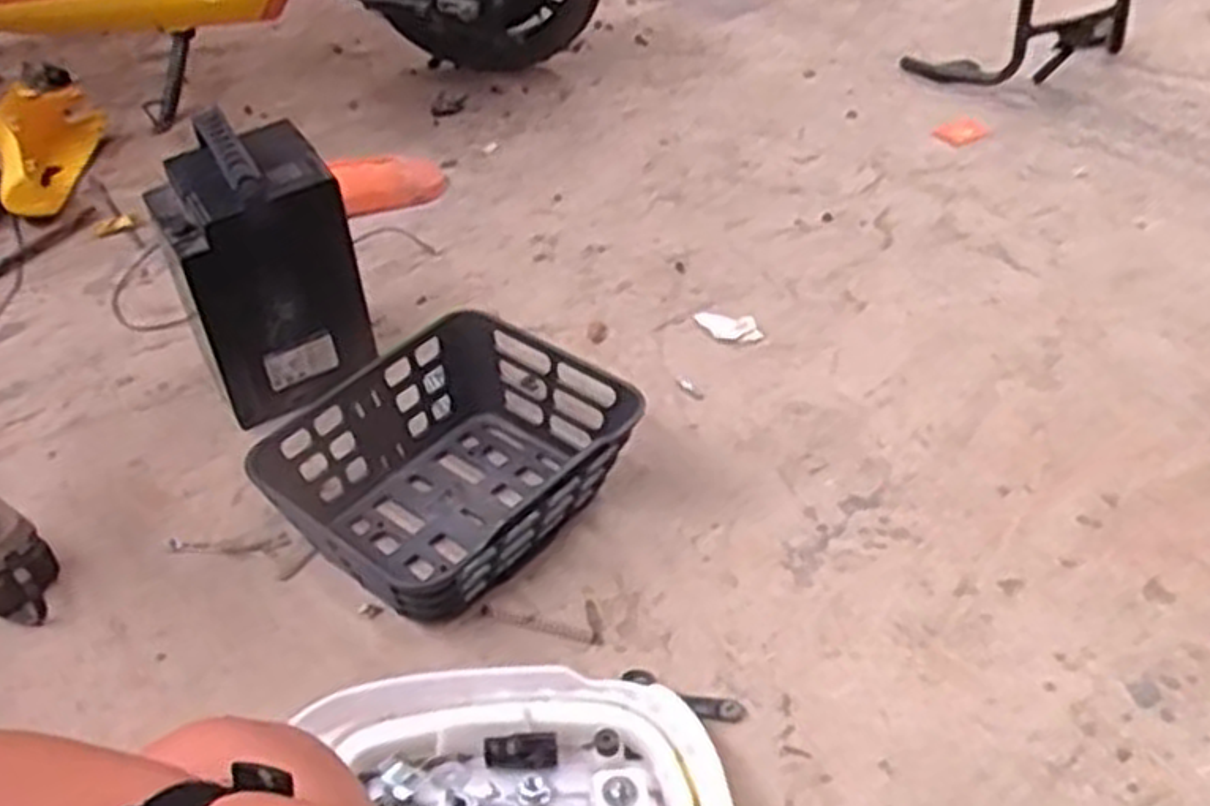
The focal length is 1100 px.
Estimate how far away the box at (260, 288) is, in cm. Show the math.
Opposite edges: (199, 113), (314, 402)
True span ≈ 33.4 cm
Span in the image = √((314 − 199)² + (402 − 113)²) = 311 px
Distance from the camera = focal length × true span ÷ span in the image = 1100 × 33.4 ÷ 311 = 118.1 cm
